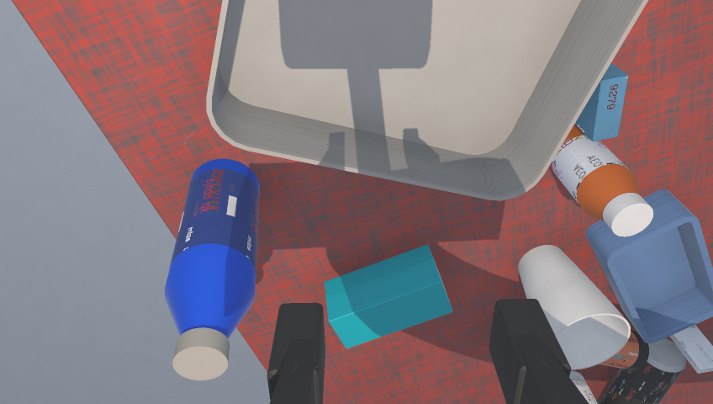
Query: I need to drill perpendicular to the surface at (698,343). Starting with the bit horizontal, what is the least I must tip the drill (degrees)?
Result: 0
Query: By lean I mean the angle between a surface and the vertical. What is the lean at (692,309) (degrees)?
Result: 0
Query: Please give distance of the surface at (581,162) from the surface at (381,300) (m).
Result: 0.201
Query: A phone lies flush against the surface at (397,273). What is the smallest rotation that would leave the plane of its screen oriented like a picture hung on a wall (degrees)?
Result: 0
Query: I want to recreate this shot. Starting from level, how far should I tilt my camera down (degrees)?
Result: 53
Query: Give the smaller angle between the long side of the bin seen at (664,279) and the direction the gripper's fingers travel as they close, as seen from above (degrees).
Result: 58
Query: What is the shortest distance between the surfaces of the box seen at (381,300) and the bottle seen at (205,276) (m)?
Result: 0.112
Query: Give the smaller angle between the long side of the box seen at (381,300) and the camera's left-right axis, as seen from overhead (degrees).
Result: 21
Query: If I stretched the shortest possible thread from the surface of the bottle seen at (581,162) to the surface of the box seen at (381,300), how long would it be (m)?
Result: 0.129
